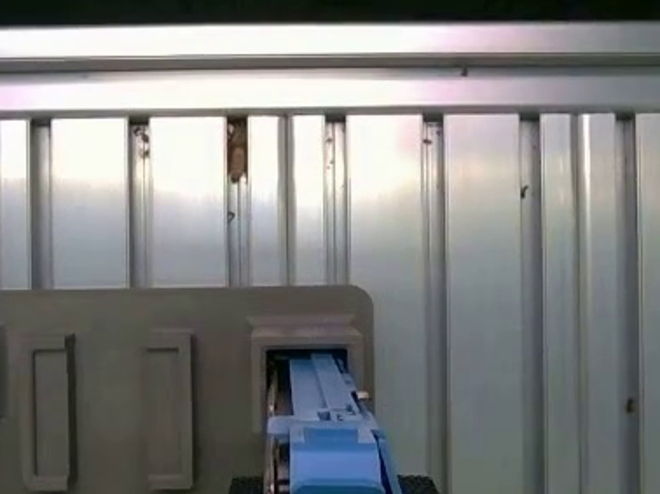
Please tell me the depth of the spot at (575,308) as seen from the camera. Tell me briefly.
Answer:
It's about 28.7 centimeters away.
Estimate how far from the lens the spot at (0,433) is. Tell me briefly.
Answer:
I'd estimate 26.0 centimeters.
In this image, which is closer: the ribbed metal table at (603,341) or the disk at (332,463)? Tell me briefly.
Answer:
The disk is closer.
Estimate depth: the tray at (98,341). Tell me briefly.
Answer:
It's about 26.2 centimeters away.
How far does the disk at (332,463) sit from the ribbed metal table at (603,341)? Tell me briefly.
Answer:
I get 19.7 centimeters.
